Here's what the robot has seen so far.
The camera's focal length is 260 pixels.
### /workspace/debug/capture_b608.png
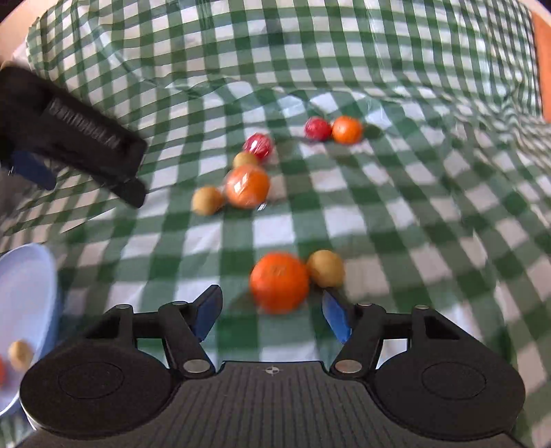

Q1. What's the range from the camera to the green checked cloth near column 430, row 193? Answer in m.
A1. 0.225

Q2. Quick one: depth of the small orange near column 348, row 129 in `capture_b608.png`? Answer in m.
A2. 0.280

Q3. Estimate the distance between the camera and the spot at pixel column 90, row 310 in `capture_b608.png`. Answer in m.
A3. 0.159

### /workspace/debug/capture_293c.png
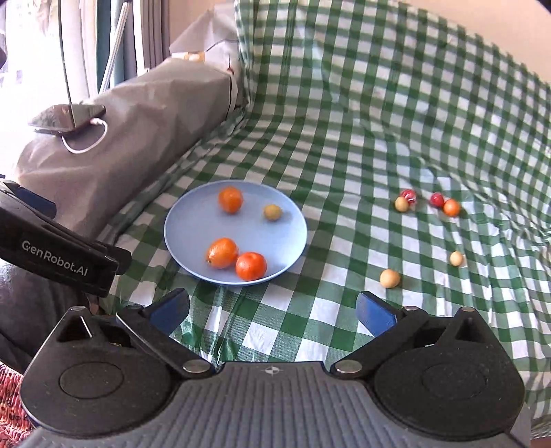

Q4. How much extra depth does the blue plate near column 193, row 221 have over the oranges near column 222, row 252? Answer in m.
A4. 0.057

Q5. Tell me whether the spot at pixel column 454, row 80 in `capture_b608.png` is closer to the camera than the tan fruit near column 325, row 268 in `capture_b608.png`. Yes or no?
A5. No

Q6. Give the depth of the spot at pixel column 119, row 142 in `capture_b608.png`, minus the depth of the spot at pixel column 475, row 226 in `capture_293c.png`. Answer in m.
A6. -0.334

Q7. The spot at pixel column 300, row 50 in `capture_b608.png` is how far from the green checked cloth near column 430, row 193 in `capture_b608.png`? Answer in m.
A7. 0.352

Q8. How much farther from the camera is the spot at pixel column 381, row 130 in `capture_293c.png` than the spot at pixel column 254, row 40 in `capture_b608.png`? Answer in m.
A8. 0.174

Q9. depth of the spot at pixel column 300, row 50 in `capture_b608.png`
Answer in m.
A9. 0.388

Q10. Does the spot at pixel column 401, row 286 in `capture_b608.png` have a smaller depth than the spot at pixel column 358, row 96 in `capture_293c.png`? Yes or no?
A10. Yes

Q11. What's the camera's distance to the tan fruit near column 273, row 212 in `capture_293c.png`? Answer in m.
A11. 0.375

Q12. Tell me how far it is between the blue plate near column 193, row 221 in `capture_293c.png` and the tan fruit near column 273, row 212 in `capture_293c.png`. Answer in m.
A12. 0.117

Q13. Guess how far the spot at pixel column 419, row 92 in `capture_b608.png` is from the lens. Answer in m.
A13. 0.377

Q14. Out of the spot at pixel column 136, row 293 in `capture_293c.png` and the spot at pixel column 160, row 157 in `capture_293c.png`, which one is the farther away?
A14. spot at pixel column 160, row 157 in `capture_293c.png`

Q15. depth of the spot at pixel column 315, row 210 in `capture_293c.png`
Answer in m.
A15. 0.421

